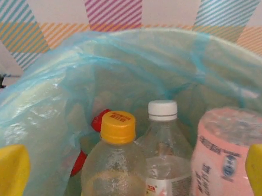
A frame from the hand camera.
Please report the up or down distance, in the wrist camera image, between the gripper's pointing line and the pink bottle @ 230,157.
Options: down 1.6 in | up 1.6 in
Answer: down 1.6 in
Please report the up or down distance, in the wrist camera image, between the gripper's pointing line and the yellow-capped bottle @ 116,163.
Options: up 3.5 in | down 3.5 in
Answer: down 3.5 in
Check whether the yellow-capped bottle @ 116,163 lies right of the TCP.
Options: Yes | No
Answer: No
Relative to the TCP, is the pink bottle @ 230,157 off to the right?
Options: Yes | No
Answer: Yes
